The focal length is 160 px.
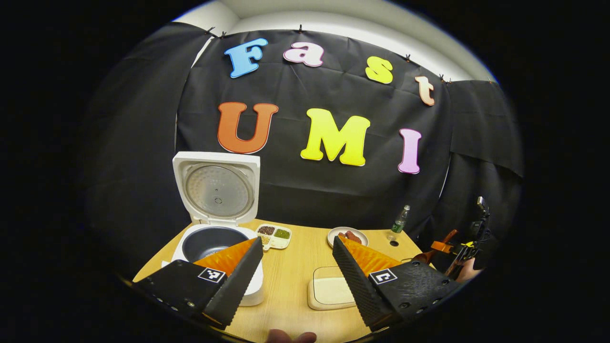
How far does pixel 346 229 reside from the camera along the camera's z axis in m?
0.67

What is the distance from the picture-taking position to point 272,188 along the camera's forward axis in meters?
0.76

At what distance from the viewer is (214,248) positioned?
35.7 cm

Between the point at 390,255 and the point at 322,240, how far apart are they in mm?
313

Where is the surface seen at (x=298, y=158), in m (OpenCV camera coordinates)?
(-0.029, -0.087, 0.743)

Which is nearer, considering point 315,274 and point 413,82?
point 315,274

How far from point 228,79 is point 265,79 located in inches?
8.61

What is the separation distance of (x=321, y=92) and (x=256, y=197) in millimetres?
651

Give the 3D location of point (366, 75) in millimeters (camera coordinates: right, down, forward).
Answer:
(347, -620, 622)

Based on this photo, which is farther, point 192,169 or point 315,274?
point 315,274

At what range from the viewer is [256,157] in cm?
35.7

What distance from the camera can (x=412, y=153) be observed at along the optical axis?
2.346 ft

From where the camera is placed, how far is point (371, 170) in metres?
0.75

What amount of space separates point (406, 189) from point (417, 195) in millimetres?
130

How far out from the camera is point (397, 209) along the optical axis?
2.675 ft

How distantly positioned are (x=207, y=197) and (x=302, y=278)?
39.8cm

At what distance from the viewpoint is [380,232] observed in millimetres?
650

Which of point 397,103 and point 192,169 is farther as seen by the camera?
point 397,103

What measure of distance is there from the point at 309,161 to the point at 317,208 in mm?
288

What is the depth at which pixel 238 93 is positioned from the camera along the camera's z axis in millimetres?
636

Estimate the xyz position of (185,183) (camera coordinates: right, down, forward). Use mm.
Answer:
(-303, 28, 303)
